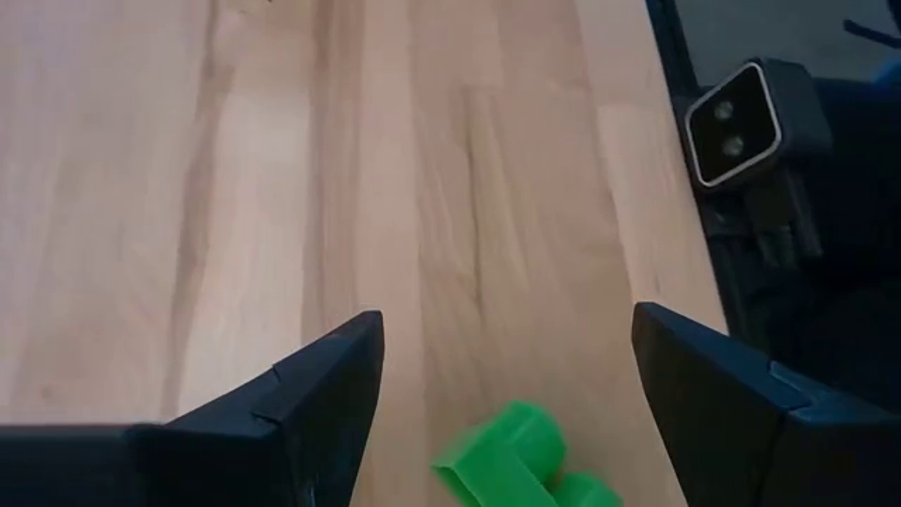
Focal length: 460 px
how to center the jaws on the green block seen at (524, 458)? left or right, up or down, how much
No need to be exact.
Move 1 cm to the right and 5 cm down.

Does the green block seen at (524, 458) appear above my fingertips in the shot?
No.

